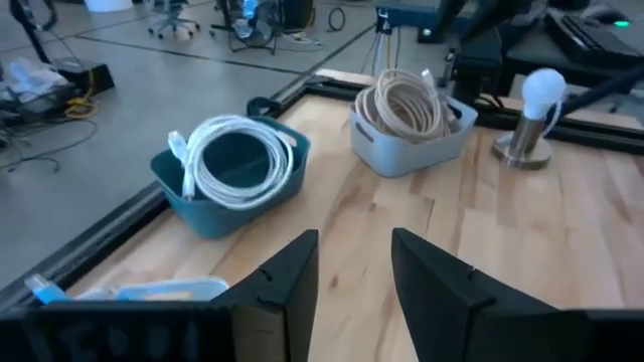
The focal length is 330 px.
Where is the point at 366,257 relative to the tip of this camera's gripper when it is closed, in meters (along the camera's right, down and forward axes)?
(0.043, 0.074, 0.304)

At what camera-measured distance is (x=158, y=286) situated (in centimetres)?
29.4

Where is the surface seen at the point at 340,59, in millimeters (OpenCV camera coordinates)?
(165, -1293, 3375)

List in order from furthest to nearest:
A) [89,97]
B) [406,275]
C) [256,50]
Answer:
[256,50] → [89,97] → [406,275]

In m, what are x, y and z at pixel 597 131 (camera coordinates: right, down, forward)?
(0.537, -0.105, 0.635)

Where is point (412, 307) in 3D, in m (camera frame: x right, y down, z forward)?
(0.023, 0.033, 0.087)

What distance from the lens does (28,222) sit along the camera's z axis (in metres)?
1.601

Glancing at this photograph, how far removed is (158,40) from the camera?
4027 millimetres

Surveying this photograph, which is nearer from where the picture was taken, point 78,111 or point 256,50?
point 78,111

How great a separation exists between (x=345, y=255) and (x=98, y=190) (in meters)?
1.895

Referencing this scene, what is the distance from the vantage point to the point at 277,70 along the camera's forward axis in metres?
3.256

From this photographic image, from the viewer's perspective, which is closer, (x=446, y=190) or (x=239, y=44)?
(x=446, y=190)

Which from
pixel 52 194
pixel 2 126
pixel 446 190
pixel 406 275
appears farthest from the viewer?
pixel 2 126

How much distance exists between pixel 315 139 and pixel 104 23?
5.282 m

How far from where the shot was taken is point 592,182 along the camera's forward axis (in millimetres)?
532

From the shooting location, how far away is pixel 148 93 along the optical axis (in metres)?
2.825

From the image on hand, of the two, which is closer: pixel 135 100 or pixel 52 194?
pixel 52 194

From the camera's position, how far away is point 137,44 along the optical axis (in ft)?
12.661

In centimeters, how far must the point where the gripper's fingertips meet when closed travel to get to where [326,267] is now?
30.3

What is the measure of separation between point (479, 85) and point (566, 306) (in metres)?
0.441

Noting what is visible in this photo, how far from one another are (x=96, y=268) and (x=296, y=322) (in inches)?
17.17

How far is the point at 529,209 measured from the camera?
483mm

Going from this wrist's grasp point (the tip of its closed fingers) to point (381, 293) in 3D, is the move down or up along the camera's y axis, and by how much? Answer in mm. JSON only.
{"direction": "down", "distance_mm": 106}

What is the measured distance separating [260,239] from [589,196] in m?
0.508

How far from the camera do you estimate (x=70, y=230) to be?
1564mm

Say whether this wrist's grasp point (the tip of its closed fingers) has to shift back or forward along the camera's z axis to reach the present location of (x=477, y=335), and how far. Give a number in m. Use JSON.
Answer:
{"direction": "back", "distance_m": 0.053}

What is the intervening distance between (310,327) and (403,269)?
3.0cm
